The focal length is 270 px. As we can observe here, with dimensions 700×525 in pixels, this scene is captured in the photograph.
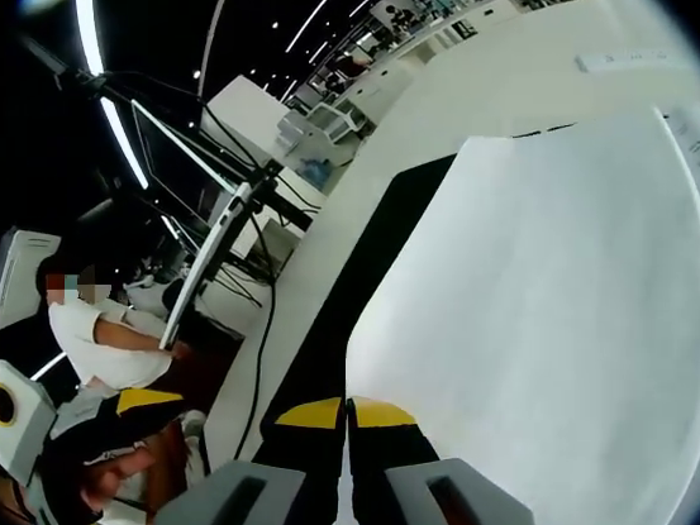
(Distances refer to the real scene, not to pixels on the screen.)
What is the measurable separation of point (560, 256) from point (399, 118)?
0.466m

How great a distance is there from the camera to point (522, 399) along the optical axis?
8.0cm

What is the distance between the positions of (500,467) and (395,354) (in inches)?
3.60

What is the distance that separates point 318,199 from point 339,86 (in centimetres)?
338.1

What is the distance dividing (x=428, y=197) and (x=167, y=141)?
0.373 meters

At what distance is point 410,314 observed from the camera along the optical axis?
0.160 m

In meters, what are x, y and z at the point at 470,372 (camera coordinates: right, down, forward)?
(0.057, 0.050, 0.108)

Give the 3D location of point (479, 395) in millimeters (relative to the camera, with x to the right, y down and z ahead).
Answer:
(58, 57, 97)

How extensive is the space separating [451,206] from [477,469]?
17.3 cm

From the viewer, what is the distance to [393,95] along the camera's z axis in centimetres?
210.7

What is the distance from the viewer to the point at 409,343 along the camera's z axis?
0.147 metres

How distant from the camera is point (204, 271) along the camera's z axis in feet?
1.078

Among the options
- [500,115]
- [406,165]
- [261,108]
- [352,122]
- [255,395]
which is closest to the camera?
[500,115]

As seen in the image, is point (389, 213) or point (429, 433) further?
point (389, 213)

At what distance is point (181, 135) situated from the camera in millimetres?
293

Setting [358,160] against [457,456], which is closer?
[457,456]

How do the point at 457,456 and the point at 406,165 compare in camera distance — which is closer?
the point at 457,456

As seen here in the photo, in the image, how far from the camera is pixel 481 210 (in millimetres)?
164

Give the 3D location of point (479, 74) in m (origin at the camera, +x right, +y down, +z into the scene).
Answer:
(0.211, -0.313, 0.318)

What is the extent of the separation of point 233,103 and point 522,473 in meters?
4.857

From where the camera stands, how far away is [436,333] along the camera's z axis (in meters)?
0.138

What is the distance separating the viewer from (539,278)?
10.5cm

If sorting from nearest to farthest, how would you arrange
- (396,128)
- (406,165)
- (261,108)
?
(406,165) < (396,128) < (261,108)
